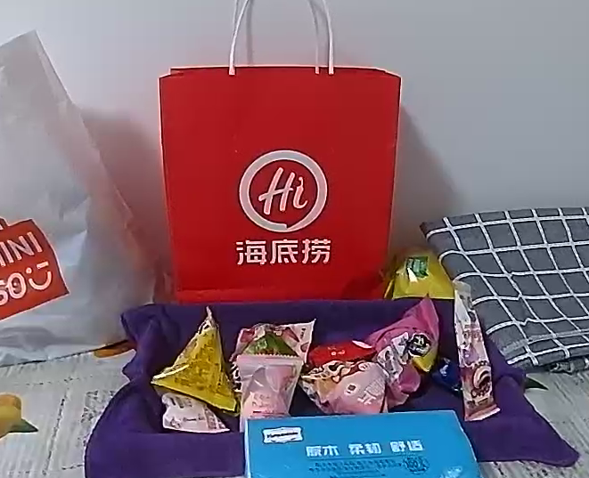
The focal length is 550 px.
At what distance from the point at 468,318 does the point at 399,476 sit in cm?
18.5

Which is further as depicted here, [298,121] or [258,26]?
[258,26]

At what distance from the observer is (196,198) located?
0.523 m

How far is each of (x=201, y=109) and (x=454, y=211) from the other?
35.9cm

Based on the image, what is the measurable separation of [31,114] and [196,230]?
200 millimetres

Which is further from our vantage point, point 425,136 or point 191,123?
point 425,136

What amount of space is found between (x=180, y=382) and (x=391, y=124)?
1.014ft

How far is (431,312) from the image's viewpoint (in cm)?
49.3

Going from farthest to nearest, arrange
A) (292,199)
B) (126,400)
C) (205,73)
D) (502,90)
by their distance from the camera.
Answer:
(502,90) > (292,199) > (205,73) > (126,400)

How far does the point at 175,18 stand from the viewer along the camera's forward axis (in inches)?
21.71

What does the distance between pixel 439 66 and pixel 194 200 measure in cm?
32.7

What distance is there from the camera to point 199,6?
55.0 cm

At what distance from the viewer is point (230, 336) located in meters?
0.550

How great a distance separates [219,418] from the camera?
43.1cm

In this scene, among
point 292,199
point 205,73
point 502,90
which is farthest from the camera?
point 502,90

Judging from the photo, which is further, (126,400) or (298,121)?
(298,121)

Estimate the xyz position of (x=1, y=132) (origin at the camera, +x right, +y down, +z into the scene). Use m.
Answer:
(-0.241, -0.101, 0.407)

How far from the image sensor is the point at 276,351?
0.441 m

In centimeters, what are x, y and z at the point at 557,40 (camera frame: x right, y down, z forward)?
(32.5, -27.3, 61.8)

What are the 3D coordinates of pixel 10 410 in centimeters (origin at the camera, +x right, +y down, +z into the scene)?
(-26.6, 14.5, 44.2)

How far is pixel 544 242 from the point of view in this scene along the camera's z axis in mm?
647

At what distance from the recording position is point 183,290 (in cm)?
56.2

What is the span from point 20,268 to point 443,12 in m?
0.528
